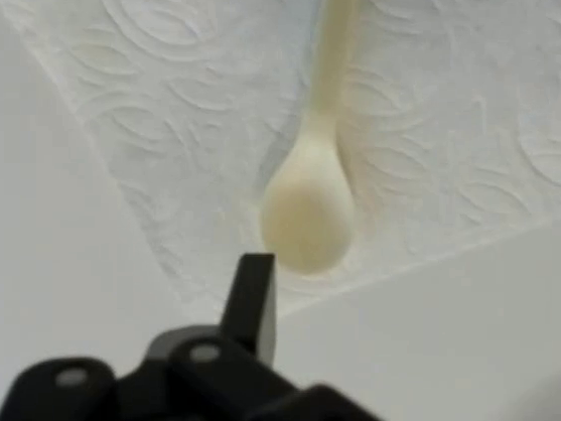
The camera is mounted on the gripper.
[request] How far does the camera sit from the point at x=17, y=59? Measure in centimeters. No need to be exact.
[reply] Its depth is about 28 cm.
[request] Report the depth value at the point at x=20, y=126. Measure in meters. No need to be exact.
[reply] Maybe 0.29 m.
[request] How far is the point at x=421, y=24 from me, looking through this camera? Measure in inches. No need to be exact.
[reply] It's 9 in away.
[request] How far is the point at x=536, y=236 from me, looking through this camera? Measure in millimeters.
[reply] Estimated at 253 mm.
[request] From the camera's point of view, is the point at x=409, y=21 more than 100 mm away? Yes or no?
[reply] yes
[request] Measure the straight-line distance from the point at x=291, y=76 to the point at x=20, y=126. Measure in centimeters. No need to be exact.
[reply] Approximately 11 cm.
